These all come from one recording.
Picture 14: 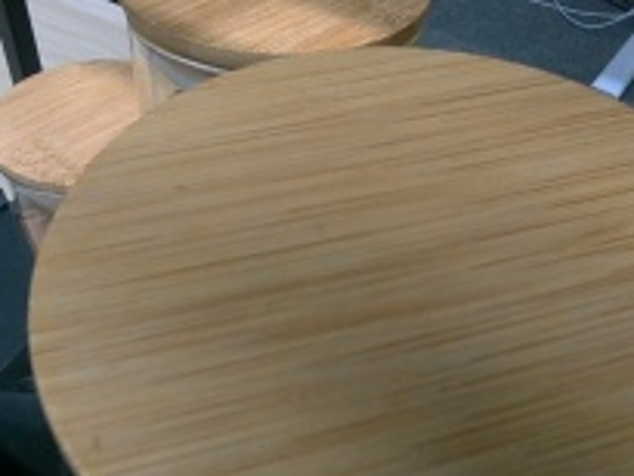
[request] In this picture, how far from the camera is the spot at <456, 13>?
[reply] about 179.6 cm
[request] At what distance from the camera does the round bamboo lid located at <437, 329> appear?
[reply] about 6.6 cm
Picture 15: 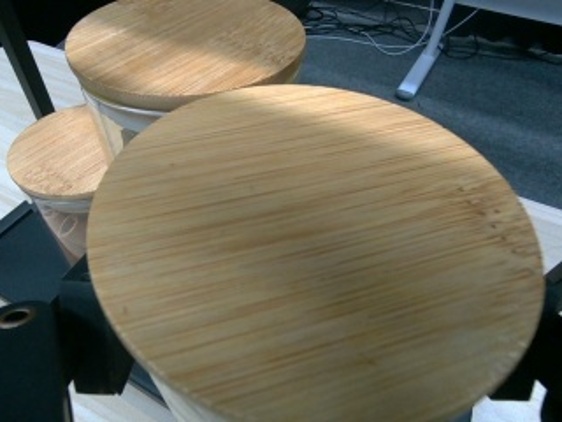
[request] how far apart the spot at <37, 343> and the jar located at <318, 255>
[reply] about 5.0 cm
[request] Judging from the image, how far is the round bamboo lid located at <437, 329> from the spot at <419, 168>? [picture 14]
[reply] about 2.3 cm
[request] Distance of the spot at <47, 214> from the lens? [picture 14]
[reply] about 20.5 cm
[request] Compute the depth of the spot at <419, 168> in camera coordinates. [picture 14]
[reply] about 8.1 cm
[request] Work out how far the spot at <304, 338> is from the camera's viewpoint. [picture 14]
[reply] about 6.5 cm
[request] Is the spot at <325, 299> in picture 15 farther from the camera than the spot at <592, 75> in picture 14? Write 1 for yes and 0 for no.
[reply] 0
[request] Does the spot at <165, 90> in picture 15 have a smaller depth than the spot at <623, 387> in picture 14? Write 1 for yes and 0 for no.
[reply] 0
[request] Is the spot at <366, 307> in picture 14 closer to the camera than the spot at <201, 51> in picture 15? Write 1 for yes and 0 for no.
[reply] 1
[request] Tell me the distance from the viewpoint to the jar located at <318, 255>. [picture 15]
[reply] about 6.6 cm
